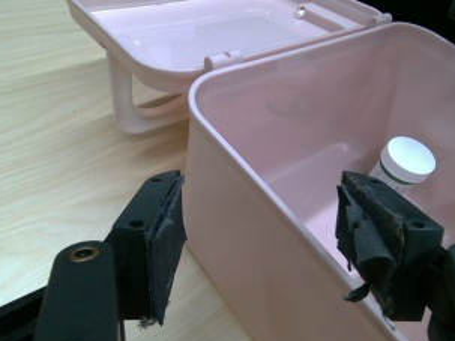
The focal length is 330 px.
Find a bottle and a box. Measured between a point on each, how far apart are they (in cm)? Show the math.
Bottle: pixel (406, 165), depth: about 25.7 cm
Box: pixel (299, 113), depth: about 25.6 cm
Difference in the image plane: about 9.4 cm
Depth difference = 25.7 - 25.6 = 0.1 cm
Straight-line distance = sqrt(difference in the image plane^2 + depth difference^2) = sqrt(9.4^2 + 0.1^2) = 9.4 cm
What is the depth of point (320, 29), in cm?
29.5
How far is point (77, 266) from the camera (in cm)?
6.4
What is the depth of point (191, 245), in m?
0.229
